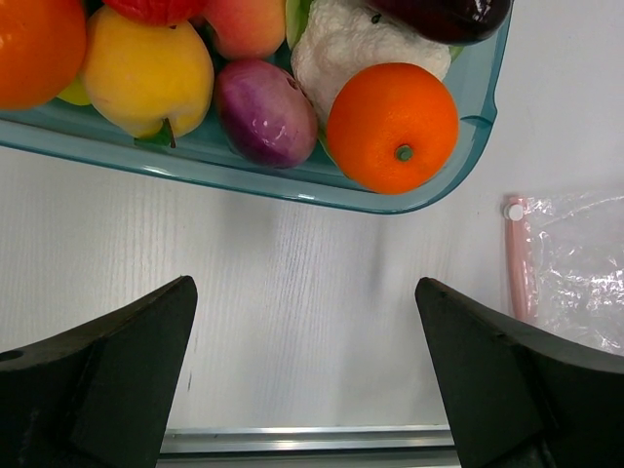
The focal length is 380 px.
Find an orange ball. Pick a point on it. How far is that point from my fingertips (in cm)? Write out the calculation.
Where the fingertips would meet: at (308, 286), depth ≈ 14.9 cm
Orange ball: at (393, 124), depth ≈ 19.9 cm
Ahead = object depth - fingertip depth = 19.9 - 14.9 = 5.0 cm
Right of the fingertips ≈ 4.4 cm
Down from the fingertips ≈ -7.9 cm
Total distance = √(ahead² + right² + down²) = √(5.0² + 4.4² + (-7.9)²) = 10.3 cm
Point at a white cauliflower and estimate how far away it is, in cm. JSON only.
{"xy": [343, 41], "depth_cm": 23.6}
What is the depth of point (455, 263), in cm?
35.7
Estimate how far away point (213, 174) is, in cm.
22.2
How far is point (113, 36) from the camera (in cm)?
20.3
